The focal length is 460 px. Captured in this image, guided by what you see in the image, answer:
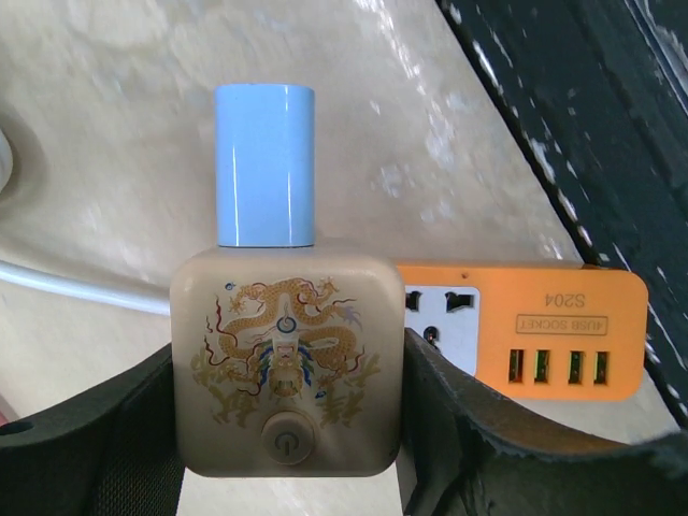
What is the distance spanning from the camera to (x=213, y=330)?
103 mm

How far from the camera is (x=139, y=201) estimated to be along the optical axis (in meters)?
0.196

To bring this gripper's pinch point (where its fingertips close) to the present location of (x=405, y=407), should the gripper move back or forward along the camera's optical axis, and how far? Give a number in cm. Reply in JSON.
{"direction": "back", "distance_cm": 3.1}

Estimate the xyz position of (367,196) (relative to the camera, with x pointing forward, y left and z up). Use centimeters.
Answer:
(19.6, -1.0, 2.6)

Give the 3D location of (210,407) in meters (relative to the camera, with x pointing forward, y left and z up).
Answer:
(0.105, 0.031, -0.034)

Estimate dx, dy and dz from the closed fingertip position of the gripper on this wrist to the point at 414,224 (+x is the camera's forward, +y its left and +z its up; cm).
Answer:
(4.9, -4.3, 4.0)

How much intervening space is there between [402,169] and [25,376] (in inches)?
7.55

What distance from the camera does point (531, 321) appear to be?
6.66 inches

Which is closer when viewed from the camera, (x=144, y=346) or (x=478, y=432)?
(x=478, y=432)

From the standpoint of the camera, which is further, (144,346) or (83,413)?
(144,346)

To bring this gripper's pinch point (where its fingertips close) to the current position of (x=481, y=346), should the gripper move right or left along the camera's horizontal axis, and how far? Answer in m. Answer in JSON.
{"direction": "right", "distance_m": 0.063}

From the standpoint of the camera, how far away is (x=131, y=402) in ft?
0.290

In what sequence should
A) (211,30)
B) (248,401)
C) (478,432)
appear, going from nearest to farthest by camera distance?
(478,432) < (248,401) < (211,30)

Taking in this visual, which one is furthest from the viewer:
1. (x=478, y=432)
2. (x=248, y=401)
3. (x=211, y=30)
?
(x=211, y=30)

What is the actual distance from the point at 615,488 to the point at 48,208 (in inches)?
8.69

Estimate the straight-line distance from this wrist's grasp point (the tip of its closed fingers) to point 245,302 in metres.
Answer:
0.048

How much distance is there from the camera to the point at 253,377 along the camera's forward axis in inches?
4.10

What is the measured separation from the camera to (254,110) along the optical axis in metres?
0.112

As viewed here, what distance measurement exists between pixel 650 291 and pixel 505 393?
0.271 ft

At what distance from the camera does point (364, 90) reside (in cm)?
19.3

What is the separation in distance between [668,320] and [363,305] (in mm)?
163

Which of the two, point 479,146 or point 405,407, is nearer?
point 405,407

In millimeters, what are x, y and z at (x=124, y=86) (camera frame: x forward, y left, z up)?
(192, 93, 73)

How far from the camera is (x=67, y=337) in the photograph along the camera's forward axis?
20.1 centimetres

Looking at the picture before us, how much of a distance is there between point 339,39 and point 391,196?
68mm

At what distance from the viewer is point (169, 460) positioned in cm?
10.7
